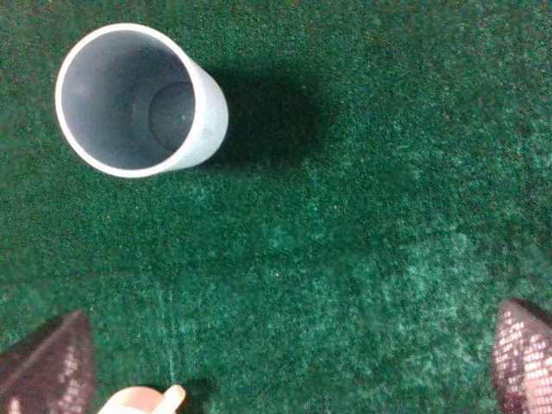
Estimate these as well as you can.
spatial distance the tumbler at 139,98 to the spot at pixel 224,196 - 3.4 in
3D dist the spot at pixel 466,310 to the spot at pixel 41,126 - 12.7 in
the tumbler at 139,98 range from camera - 13.8 in
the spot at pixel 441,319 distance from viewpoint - 14.4 in
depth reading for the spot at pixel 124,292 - 14.9 in
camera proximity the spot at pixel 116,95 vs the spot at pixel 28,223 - the spot at pixel 116,95
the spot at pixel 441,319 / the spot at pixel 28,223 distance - 11.8 in
